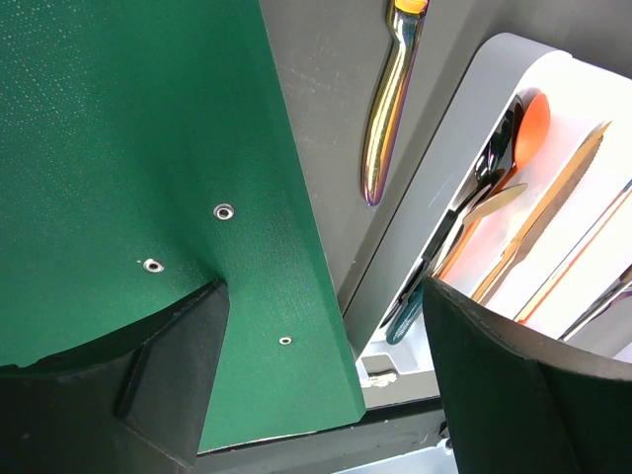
Query: Note to self: check how much farther the spot at (473, 190) is from the camera than the spot at (136, 146).
Result: 144 mm
Query: Note to self: check how much farther the spot at (601, 209) is from the camera than the spot at (604, 116).
Result: 71 mm
Query: Note to self: check how much farther the spot at (452, 174) is from the camera than the spot at (202, 382).
Result: 99 mm
Query: For this image, determine the depth of the spot at (233, 198).
Result: 125 mm
Query: If you stretched a string from the spot at (604, 116) straight to the spot at (601, 209), how long would it be?
Result: 105 mm
Query: Kindly provide the distance between the spot at (452, 174) and the spot at (233, 198).
Result: 141 mm
